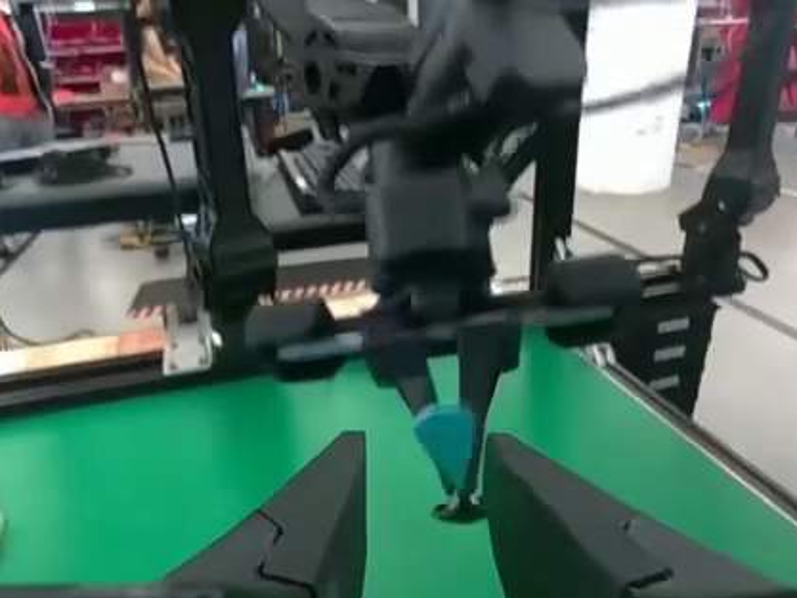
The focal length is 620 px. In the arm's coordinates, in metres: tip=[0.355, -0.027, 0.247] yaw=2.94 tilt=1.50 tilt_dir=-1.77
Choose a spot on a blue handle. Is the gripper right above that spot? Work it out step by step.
Blue handle: at (446, 438)
Going straight down, the gripper lands: below the picture
Offset right in the picture ≈ 0.017 m
Offset up in the picture ≈ 0.150 m
Picture right, in the arm's axes = (cos(yaw), sin(yaw)) = (cos(2.94), sin(2.94)) = (-0.980, 0.200)
Picture up, in the arm's axes = (-sin(yaw), cos(yaw)) = (-0.200, -0.980)
Move = offset right · picture right + offset up · picture up = 0.017 · (-0.980, 0.200) + 0.150 · (-0.200, -0.980) = (-0.047, -0.144) m
Goal = tip + move = (0.355, -0.027) + (-0.047, -0.144) = (0.308, -0.171) m
Length of the move = √((-0.047)² + (-0.144)²) = 0.151 m
Lined up (within 0.02 m)? 0.151 ≥ 0.02, so no
